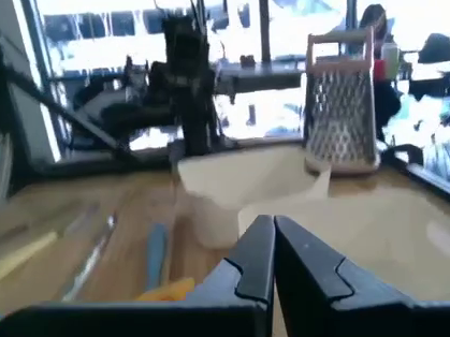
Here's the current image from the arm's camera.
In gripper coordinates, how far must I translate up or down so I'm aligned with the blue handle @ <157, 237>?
down: 19.5 centimeters
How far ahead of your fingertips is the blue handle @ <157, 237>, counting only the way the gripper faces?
roughly 30.3 centimeters
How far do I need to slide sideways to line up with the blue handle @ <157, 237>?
left: 12.6 centimeters
